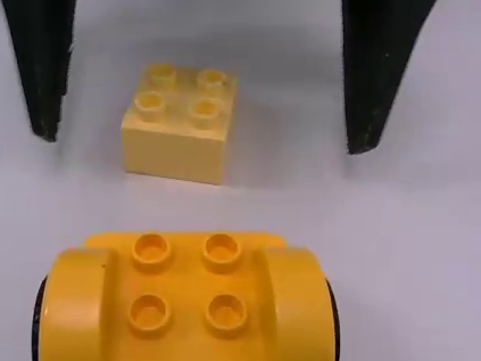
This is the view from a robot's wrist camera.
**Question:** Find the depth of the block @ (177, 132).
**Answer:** about 13.3 cm

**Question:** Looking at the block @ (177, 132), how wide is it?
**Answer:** about 3.2 cm

